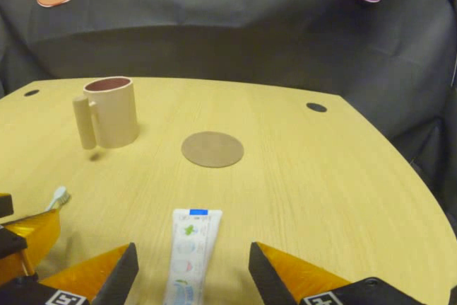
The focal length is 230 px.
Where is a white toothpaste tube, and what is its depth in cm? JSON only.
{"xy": [194, 223], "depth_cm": 19.7}
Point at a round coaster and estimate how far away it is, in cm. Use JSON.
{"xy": [210, 148], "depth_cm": 31.6}
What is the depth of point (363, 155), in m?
0.309
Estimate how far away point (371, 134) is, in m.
0.374
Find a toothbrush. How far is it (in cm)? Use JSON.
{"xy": [59, 198], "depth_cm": 21.0}
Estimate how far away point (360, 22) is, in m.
0.403
